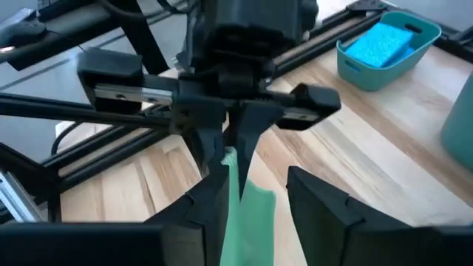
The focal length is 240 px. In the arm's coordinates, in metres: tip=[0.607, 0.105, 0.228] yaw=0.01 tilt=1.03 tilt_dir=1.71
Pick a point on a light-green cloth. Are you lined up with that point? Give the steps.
Light-green cloth: at (248, 241)
Spot straight below the gripper: (283, 264)
Gap right in the picture ~ -0.017 m
Gap up in the picture ~ -0.010 m (as if seen from straight overhead; perspective puts the point's pixel above the landing spot)
Picture right, in the arm's axes = (cos(yaw), sin(yaw)) = (cos(0.01), sin(0.01)) = (1.000, 0.010)
Picture up, in the arm's axes = (-sin(yaw), cos(yaw)) = (-0.010, 1.000)
Move = gap right * picture right + gap up * picture up = -0.017 * (1.000, 0.010) + (-0.010) * (-0.010, 1.000) = (-0.017, -0.010) m
New position = tip + move = (0.607, 0.105) + (-0.017, -0.010) = (0.590, 0.095) m
Length of the move = sqrt((-0.017)**2 + (-0.010)**2) = 0.01972 m
Lined up (within 0.02 m)? 0.01972 < 0.02, so yes
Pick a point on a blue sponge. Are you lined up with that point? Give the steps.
Blue sponge: at (381, 45)
Spot straight below the gripper: (283, 264)
Gap right in the picture ~ 0.203 m
Gap up in the picture ~ 0.314 m
Picture right, in the arm's axes = (cos(yaw), sin(yaw)) = (cos(0.01), sin(0.01)) = (1.000, 0.010)
Picture up, in the arm's axes = (-sin(yaw), cos(yaw)) = (-0.010, 1.000)
Move = gap right * picture right + gap up * picture up = 0.203 * (1.000, 0.010) + 0.314 * (-0.010, 1.000) = (0.200, 0.316) m
New position = tip + move = (0.607, 0.105) + (0.200, 0.316) = (0.807, 0.421) m
Length of the move = sqrt(0.200**2 + 0.316**2) = 0.374 m
Lined up (within 0.02 m)? 0.374 >= 0.02, so no
